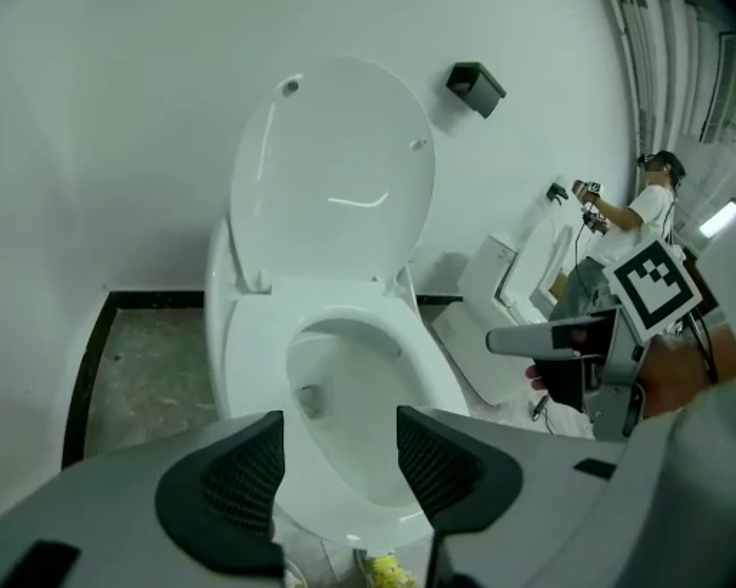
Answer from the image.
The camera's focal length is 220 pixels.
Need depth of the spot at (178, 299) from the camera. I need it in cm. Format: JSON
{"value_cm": 62.1}
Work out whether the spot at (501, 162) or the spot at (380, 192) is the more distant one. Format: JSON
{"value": "spot at (501, 162)"}
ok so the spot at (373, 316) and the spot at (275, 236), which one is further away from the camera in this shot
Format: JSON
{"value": "spot at (373, 316)"}
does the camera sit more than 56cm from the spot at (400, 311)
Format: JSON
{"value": false}
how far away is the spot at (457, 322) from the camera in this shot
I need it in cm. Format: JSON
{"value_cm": 110.1}
